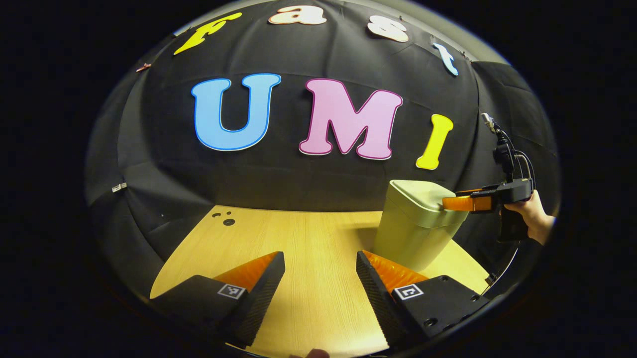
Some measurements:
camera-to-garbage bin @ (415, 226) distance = 11.3 inches
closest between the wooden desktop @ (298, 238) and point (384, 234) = point (384, 234)
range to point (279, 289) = 12.5 inches
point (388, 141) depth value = 20.1 inches
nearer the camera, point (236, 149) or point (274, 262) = point (274, 262)
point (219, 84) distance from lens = 13.7 inches
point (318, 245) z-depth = 20.0 inches
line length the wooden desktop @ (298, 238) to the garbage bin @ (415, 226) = 15.4 inches
